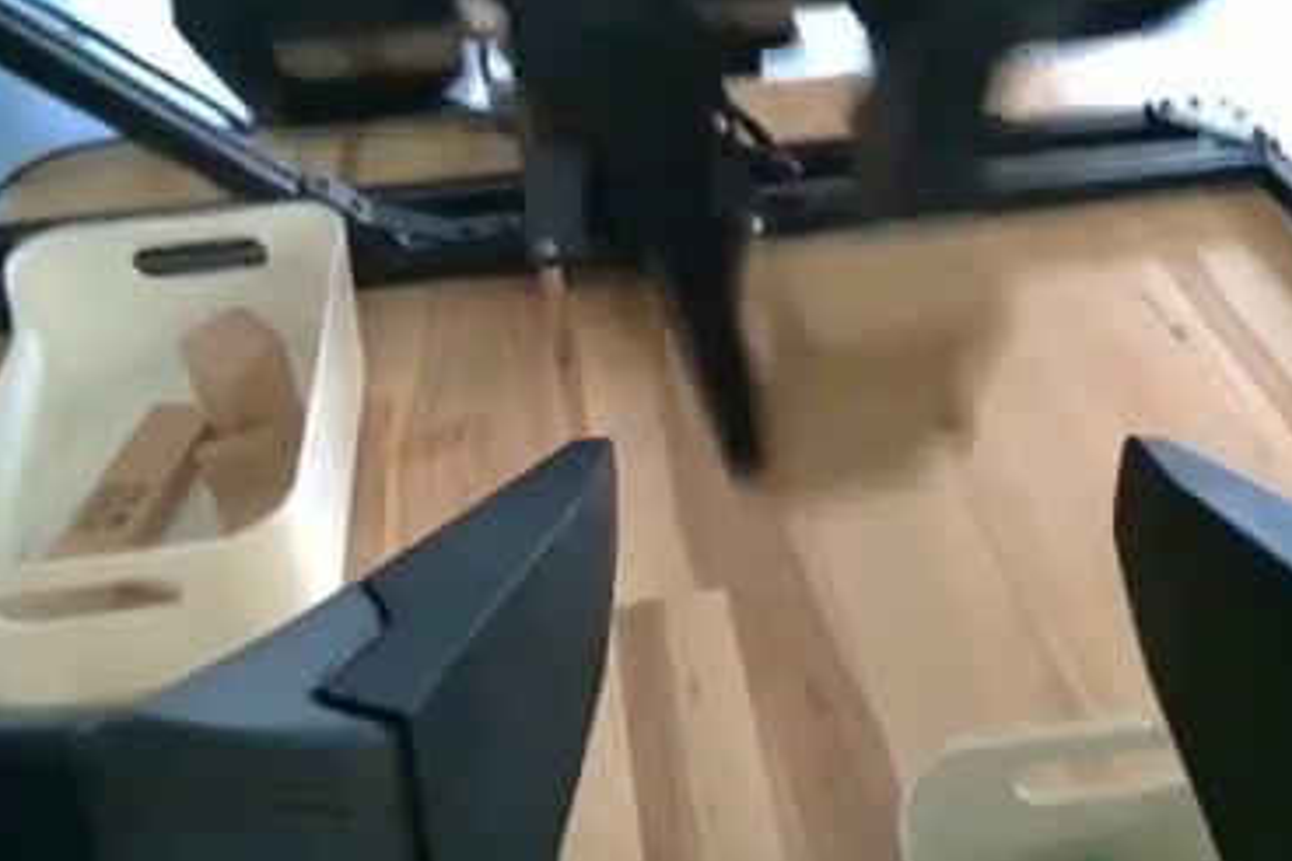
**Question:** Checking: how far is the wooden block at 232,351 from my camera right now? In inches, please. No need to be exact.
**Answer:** ~19 in

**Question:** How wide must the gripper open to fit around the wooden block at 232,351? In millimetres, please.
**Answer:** ~39 mm

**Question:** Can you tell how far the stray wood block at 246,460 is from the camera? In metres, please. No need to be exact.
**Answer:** ~0.46 m

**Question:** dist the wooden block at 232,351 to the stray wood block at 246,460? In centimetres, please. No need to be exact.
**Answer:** ~5 cm

